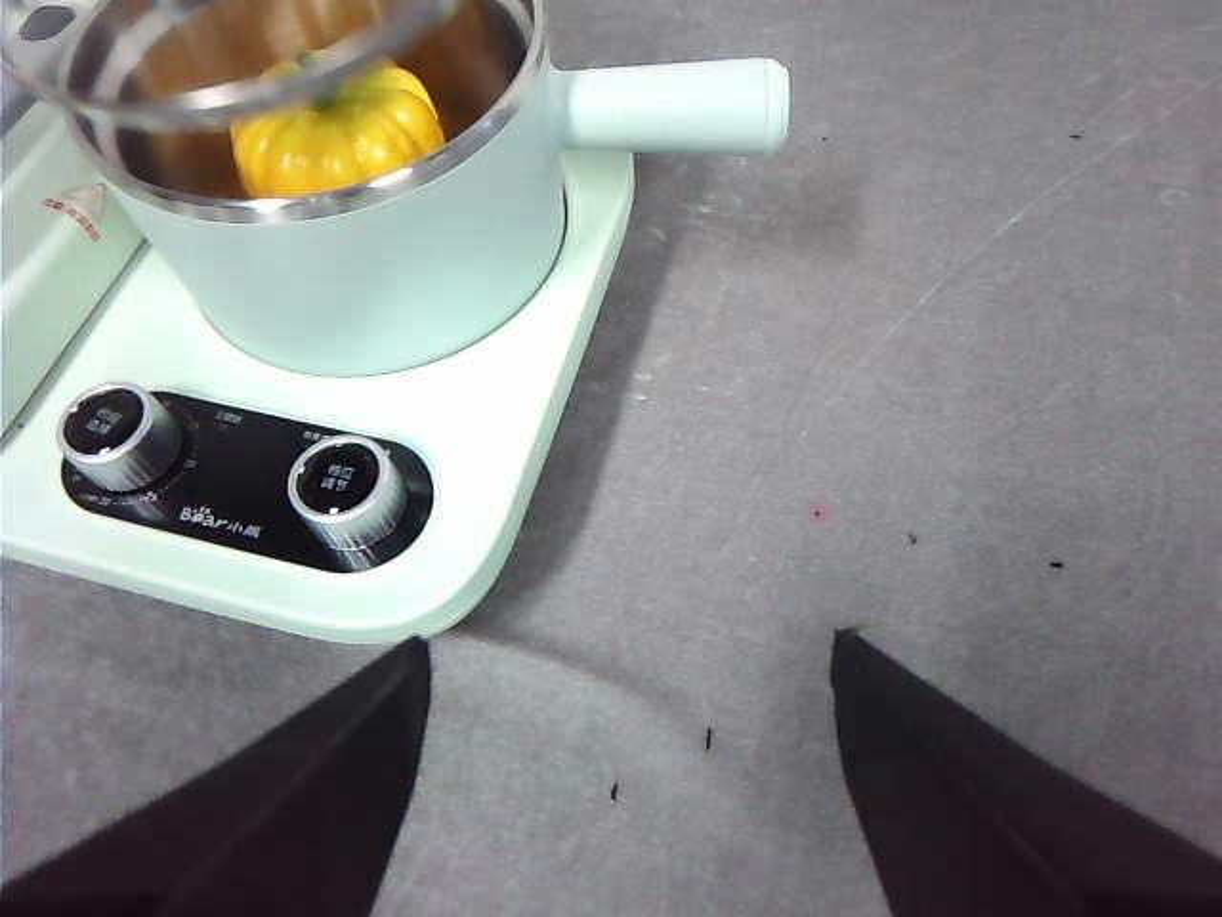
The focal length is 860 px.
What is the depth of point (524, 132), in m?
0.28
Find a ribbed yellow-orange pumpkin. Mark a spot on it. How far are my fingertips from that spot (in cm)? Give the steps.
Where the fingertips would meet: pixel (633, 662), depth ≈ 12.3 cm
Ribbed yellow-orange pumpkin: pixel (335, 130), depth ≈ 31.5 cm
Ahead = object depth - fingertip depth = 31.5 - 12.3 = 19.2 cm
Right of the fingertips ≈ -10.7 cm
Down from the fingertips ≈ -14.8 cm
Total distance = √(ahead² + right² + down²) = √(19.2² + (-10.7)² + (-14.8)²) = 26.5 cm
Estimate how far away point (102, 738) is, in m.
0.31
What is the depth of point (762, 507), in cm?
35.2
